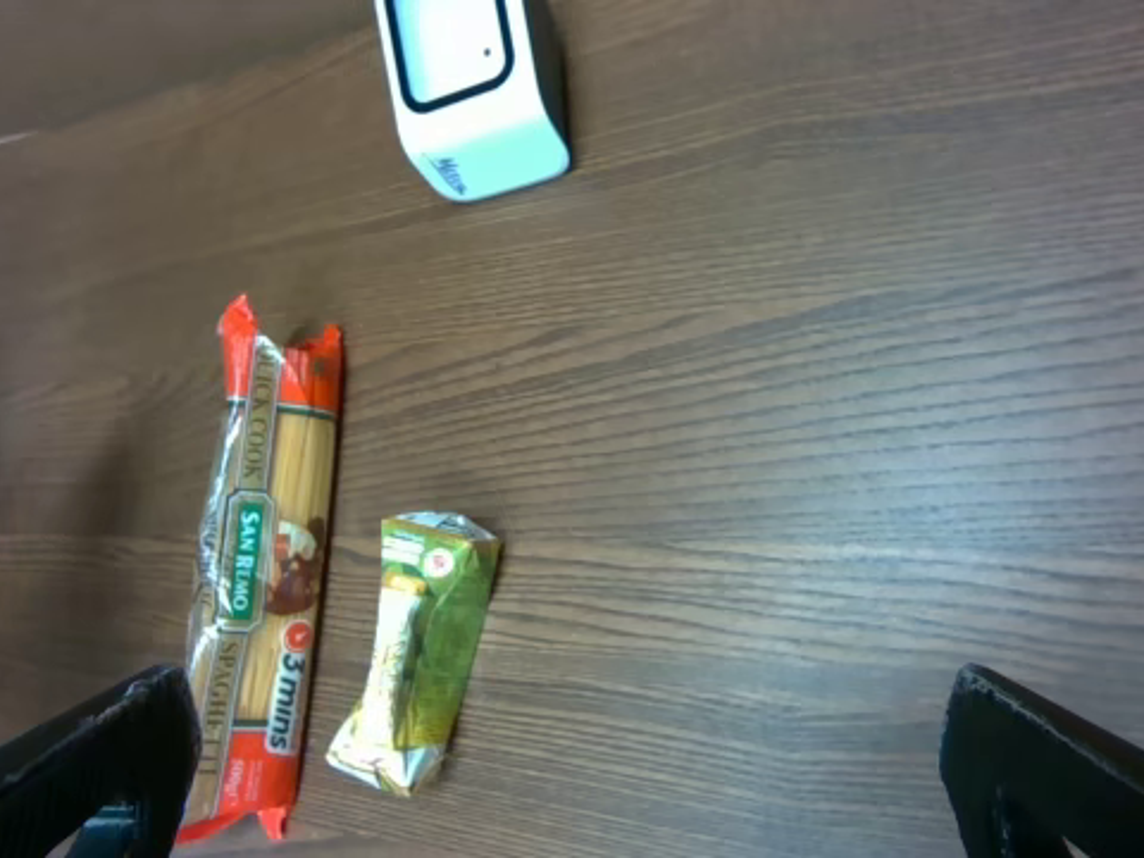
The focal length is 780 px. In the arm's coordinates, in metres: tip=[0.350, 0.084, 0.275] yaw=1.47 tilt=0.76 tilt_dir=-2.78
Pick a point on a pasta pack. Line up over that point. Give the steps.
Pasta pack: at (263, 544)
Spot straight below the gripper: (814, 638)
Offset right in the image ~ -0.293 m
Offset up in the image ~ 0.049 m
Image right, in the arm's axes = (cos(yaw), sin(yaw)) = (cos(1.47), sin(1.47)) = (0.101, 0.995)
Image up, in the arm's axes = (-sin(yaw), cos(yaw)) = (-0.995, 0.101)
Move = offset right * image right + offset up * image up = -0.293 * (0.101, 0.995) + 0.049 * (-0.995, 0.101) = (-0.078, -0.287) m
New position = tip + move = (0.350, 0.084) + (-0.078, -0.287) = (0.272, -0.203) m
Distance to move = sqrt((-0.078)**2 + (-0.287)**2) = 0.297 m
Lined up before moving (within 0.02 m)? 0.297 >= 0.02, so no
